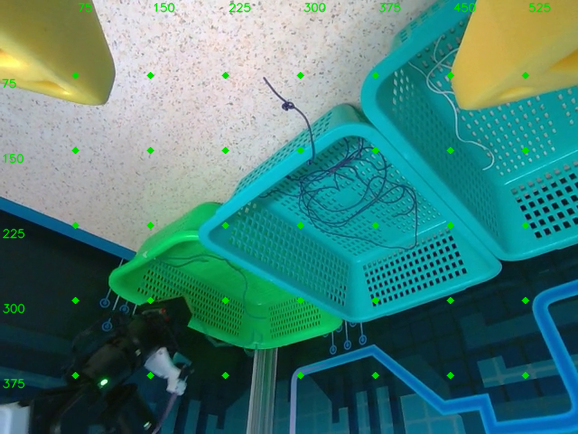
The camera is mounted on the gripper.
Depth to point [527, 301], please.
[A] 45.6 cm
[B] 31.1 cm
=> [A] 45.6 cm
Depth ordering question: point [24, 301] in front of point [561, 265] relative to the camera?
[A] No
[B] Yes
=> [A] No
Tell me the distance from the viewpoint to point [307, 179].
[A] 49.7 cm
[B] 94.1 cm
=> [A] 49.7 cm
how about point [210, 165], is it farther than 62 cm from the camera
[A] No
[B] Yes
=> [A] No
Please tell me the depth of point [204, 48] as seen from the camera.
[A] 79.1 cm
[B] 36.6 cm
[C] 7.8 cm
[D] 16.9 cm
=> [B] 36.6 cm
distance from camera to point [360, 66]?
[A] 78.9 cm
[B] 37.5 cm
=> [B] 37.5 cm
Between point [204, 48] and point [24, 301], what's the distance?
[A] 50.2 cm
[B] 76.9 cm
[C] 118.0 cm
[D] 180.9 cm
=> [A] 50.2 cm
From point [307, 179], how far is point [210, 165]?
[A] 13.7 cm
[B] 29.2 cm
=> [A] 13.7 cm
